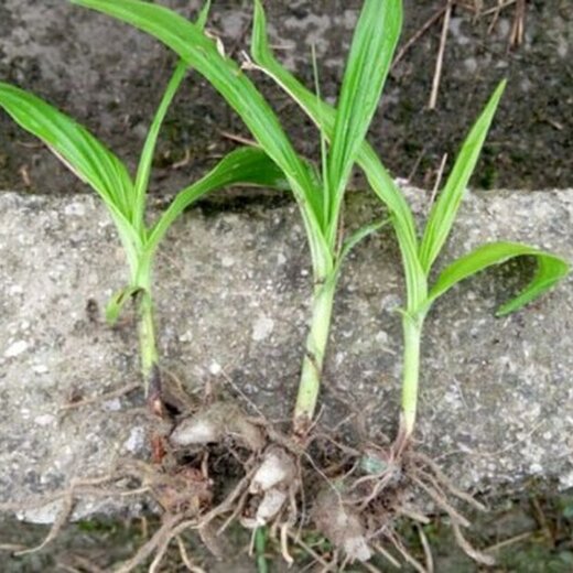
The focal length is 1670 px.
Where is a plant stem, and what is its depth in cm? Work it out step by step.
Pixel: (314, 355)
Edge pixels: (300, 434), (328, 277)
Span in pixels = √((328 - 300)² + (434 - 277)²) = 159 px
Actual span ≈ 5.6 cm
Depth = focal length · actual span / span in pixels = 1670 · 5.6 / 159 = 58.8 cm
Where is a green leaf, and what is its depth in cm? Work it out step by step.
Pixel: (455, 186)
Edge pixels: (422, 266), (504, 80)
Span in pixels = √((504 - 422)² + (266 - 80)²) = 203 px
Actual span ≈ 6.9 cm
Depth = focal length · actual span / span in pixels = 1670 · 6.9 / 203 = 56.8 cm
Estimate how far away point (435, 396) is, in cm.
59.8
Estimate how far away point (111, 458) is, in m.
0.587
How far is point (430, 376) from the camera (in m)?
0.599
